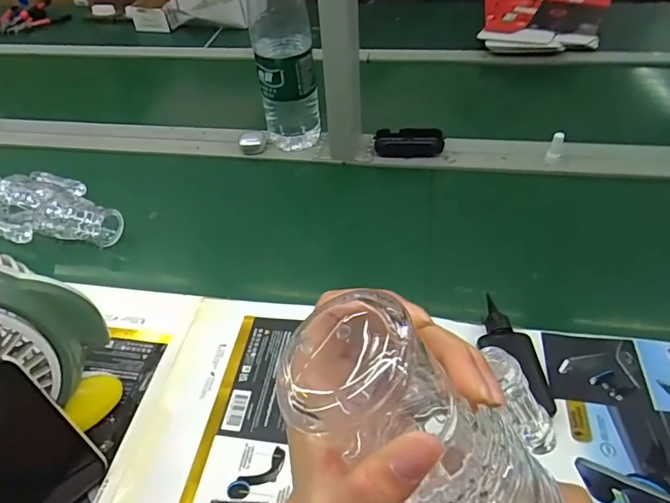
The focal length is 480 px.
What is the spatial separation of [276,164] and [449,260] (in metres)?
0.33

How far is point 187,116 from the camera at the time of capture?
72.81 inches

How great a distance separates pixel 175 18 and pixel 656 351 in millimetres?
1248

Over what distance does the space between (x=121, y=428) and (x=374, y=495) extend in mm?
413

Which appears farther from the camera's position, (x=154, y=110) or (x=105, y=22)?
(x=154, y=110)

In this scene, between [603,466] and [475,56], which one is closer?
[603,466]

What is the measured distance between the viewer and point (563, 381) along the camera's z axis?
0.48 meters

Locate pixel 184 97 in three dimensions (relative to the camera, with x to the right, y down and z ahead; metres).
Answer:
(-0.574, -0.584, 1.813)

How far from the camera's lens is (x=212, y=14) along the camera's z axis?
119.9 cm

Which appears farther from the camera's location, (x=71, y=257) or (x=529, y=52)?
(x=529, y=52)

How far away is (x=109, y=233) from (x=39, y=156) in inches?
10.06

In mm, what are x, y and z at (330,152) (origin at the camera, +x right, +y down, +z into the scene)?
(-8, -162, 782)

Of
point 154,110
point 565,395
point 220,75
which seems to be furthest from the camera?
point 154,110

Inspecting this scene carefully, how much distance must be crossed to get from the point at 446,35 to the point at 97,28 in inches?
36.29

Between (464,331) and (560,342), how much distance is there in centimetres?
10.0

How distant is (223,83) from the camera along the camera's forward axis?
5.565 ft

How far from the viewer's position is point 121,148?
0.85 m

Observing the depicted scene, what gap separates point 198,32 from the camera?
1234mm

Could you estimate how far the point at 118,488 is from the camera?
0.44 m

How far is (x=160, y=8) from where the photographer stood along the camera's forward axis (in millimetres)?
1204

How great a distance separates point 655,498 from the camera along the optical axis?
0.40 meters

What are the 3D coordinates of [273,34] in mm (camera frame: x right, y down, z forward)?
(-91, -320, 704)

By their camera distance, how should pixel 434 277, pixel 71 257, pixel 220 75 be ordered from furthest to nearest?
1. pixel 220 75
2. pixel 71 257
3. pixel 434 277
